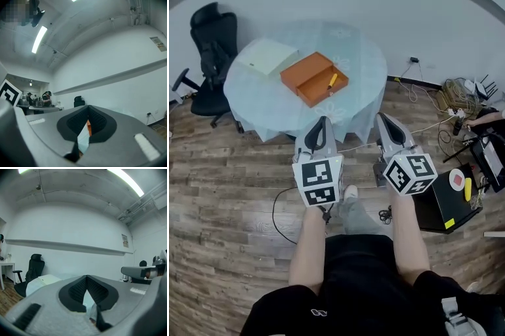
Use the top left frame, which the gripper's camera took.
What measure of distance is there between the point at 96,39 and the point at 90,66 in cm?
111.6

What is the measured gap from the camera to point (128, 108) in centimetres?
76.9

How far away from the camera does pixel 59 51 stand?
1924 mm

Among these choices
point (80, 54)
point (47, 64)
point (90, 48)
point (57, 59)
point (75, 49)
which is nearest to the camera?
point (90, 48)

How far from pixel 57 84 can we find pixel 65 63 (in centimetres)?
117.0

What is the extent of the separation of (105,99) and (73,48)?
2.266 metres

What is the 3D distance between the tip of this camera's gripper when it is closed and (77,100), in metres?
1.534

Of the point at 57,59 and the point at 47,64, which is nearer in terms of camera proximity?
the point at 57,59

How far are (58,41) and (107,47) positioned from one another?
191.7cm

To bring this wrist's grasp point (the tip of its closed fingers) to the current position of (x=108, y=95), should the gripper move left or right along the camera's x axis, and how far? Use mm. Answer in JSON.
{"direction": "right", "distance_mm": 614}

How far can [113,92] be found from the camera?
3.434ft

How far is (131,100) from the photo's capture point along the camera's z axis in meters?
0.763

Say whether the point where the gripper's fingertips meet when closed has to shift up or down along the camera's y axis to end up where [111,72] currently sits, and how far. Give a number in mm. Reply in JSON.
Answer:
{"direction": "up", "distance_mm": 308}

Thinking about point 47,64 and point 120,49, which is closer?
point 120,49

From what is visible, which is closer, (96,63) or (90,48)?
(96,63)

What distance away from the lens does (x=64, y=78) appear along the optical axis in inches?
82.10

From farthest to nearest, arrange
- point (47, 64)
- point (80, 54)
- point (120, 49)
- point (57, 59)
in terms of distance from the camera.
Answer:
point (47, 64) > point (57, 59) > point (80, 54) > point (120, 49)

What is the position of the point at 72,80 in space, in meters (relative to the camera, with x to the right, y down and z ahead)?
(-0.406, -0.099, 1.768)

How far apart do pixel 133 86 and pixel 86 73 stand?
1265mm

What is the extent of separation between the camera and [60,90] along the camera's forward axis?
2.191 metres

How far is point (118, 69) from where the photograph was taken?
0.911 meters

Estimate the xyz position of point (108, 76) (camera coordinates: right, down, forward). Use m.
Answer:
(0.574, -0.162, 1.040)

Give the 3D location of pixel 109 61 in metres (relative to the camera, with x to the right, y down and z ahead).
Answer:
(0.634, -0.558, 1.052)

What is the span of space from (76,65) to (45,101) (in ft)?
6.267

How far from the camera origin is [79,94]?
1.681 metres

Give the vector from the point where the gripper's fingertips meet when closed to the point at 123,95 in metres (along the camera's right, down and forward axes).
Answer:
(0.892, 0.230, 0.785)

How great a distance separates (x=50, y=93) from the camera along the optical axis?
2145 millimetres
